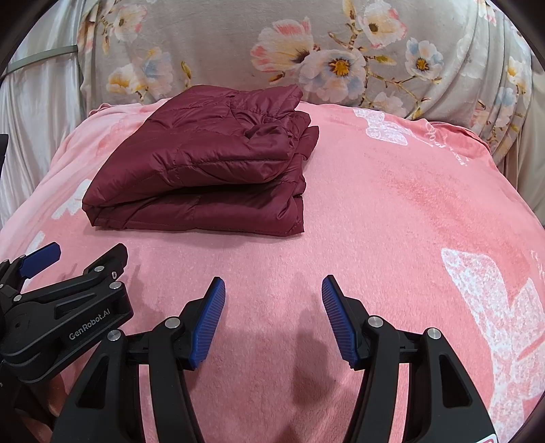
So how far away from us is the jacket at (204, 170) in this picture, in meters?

The camera is 0.144 m from the jacket at (204, 170).

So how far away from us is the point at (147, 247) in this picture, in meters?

The camera is 0.172 m from the point at (147, 247).

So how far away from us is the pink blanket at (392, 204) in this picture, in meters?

The camera is 0.219 m from the pink blanket at (392, 204).

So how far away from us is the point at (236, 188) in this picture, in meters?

The camera is 0.177 m from the point at (236, 188).

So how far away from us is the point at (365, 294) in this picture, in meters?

The camera is 0.138 m from the point at (365, 294).

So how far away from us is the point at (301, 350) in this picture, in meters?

The camera is 0.112 m from the point at (301, 350).

